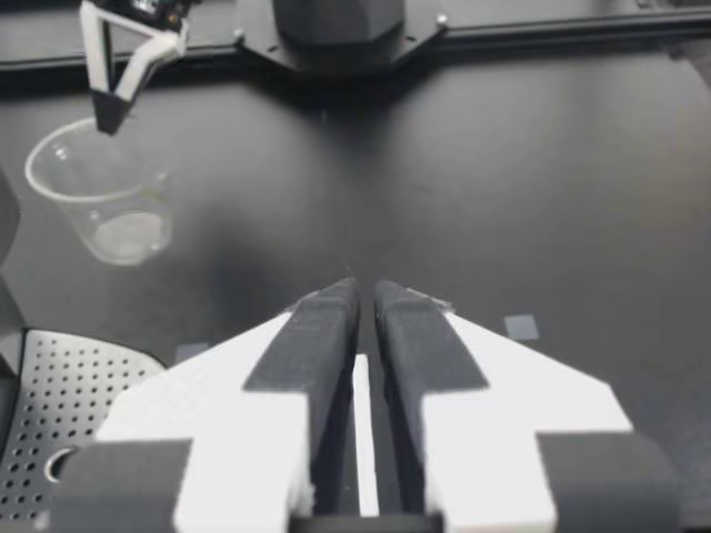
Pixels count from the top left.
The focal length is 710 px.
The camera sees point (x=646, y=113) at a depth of 584 millimeters.
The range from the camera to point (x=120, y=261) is 493 millimeters.
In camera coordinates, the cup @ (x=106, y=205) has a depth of 432 millimeters.
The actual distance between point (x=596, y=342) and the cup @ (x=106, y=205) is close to 313 millimeters.
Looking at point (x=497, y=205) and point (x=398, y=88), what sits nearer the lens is point (x=497, y=205).
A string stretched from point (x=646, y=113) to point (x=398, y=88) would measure 208 millimeters.
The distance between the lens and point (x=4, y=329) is 411 millimeters.
